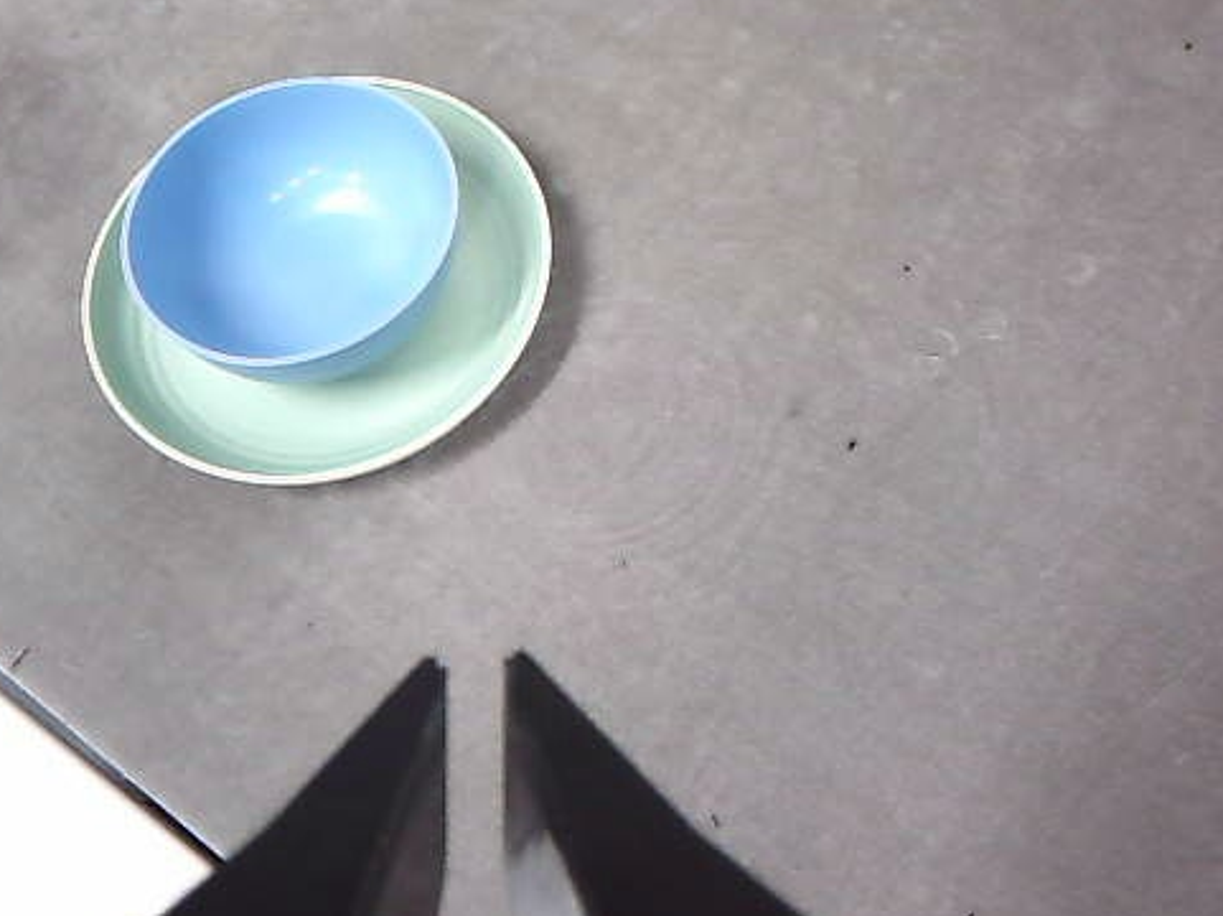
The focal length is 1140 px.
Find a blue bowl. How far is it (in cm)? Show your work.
Location: (288, 230)
Edges: (125, 229), (453, 229)
Size in pixels = 453 - 125 = 328 px
True size: about 13.1 cm
Depth = focal length * true size / size in pixels = 1140 * 13.1 / 328 = 45.5 cm
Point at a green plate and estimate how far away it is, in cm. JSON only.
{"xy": [237, 428], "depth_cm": 46.9}
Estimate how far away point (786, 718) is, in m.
0.396
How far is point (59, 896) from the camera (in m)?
0.406
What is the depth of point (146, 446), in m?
0.480
